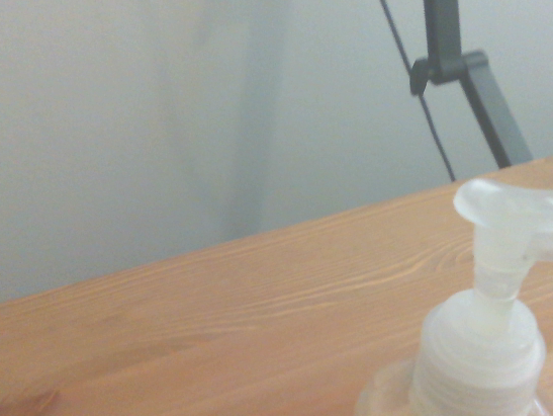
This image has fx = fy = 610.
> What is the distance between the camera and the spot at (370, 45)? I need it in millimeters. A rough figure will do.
695 mm.
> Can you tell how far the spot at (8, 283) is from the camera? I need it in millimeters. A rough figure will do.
679 mm.
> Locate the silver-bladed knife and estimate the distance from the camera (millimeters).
Not in view.
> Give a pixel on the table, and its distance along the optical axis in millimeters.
(194, 334), 350 mm
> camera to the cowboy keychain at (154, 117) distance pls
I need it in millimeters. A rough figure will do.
Cowboy keychain not found.
